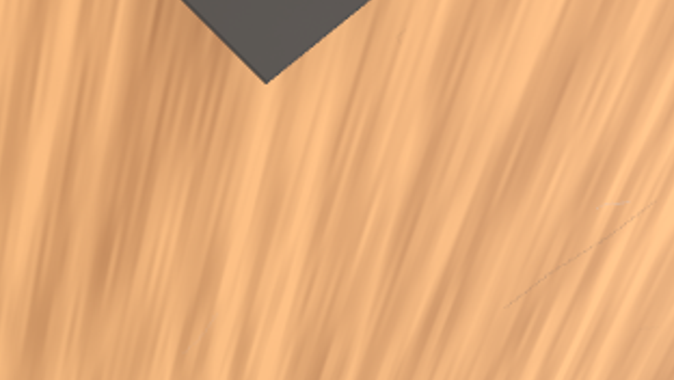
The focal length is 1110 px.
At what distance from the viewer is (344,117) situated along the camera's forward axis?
35.1cm

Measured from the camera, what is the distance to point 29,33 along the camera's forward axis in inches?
12.76

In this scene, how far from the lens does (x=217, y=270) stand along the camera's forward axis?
377mm

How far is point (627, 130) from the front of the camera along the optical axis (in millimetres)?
366

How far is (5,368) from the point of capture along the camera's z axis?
0.389 m

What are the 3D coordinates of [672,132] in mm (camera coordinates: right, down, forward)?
(107, -19, 368)

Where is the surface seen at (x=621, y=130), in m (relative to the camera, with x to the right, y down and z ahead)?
(0.090, -0.019, 0.365)

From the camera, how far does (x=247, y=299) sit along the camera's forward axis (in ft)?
1.260

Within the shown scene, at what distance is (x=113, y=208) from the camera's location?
0.359 m

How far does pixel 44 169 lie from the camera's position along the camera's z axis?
349 millimetres

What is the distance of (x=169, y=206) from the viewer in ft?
1.185
